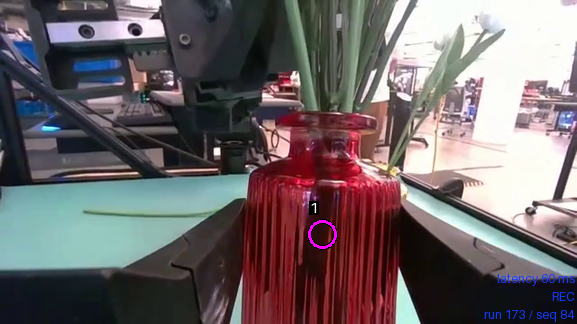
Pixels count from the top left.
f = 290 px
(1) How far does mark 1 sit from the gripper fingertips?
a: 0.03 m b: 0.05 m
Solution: a
